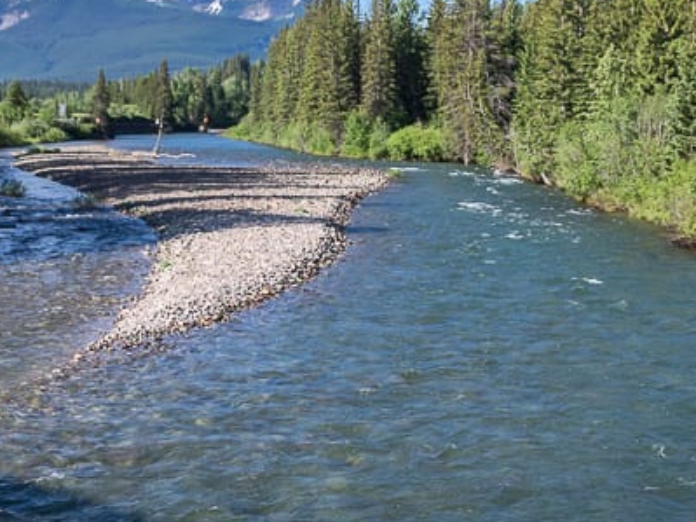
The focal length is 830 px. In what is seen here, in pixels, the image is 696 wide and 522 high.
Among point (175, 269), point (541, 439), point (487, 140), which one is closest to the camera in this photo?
point (541, 439)

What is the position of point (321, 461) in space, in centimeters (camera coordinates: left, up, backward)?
(35, -266, -1114)

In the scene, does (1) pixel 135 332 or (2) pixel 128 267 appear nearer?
(1) pixel 135 332

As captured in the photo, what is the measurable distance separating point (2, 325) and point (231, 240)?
11350 mm

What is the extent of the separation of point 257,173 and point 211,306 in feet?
132

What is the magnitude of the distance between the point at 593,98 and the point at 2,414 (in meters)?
45.5

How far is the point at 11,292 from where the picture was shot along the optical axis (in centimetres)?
2133

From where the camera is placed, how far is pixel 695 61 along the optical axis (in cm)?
4286

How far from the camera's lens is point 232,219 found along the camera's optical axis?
3404 centimetres

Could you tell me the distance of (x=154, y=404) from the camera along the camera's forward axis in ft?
43.3

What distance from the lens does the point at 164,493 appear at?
33.2ft

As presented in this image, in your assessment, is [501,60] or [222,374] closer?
[222,374]

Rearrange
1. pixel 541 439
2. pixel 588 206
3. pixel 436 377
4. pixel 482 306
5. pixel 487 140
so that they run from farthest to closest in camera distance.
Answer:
pixel 487 140
pixel 588 206
pixel 482 306
pixel 436 377
pixel 541 439

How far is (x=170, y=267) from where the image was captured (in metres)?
24.4

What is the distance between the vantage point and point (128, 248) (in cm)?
2828

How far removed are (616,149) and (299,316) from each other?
2772cm

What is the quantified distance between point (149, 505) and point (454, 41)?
71901 millimetres

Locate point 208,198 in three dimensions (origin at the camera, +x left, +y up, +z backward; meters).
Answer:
(7.13, 3.23, -42.34)

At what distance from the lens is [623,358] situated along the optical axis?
52.0ft

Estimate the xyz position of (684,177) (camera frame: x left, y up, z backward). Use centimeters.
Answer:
(-1429, 357, -3507)

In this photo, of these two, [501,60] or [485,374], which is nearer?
[485,374]

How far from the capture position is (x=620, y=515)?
9.72 m

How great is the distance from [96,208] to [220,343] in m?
25.0
